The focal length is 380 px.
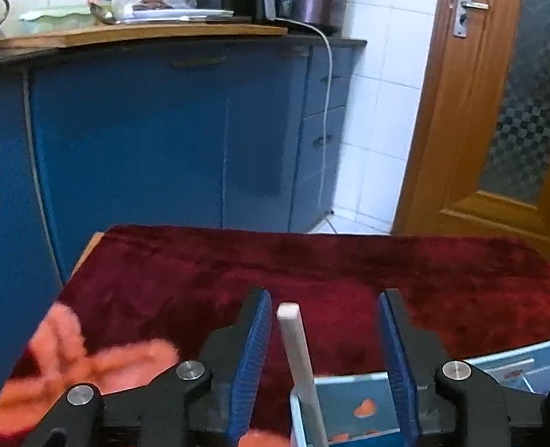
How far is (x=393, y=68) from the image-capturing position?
131.6 cm

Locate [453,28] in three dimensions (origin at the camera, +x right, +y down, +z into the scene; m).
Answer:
(0.588, -0.660, 1.048)

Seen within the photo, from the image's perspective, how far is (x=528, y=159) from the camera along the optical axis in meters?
1.14

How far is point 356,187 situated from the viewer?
161.8 cm

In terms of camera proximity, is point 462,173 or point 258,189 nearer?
point 258,189

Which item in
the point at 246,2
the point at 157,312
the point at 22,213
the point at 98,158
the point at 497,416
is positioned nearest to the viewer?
the point at 497,416

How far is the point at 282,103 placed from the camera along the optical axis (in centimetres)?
103.3

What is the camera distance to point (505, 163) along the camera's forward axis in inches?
46.67

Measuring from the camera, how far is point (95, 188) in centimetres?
60.3

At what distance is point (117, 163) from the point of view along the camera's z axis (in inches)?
24.75

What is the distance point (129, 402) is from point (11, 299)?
23.44 inches

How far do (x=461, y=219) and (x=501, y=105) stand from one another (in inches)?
18.42

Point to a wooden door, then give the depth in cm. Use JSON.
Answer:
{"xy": [532, 76], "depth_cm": 100.6}

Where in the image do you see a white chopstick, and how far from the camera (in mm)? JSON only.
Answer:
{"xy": [306, 400], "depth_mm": 125}

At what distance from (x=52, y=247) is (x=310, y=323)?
48.1 centimetres

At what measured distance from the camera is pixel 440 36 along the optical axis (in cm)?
111.2

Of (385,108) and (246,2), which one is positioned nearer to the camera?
(246,2)

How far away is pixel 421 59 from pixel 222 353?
4.717 feet

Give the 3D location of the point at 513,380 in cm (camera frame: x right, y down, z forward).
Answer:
(12.1, 8.5, 15.7)
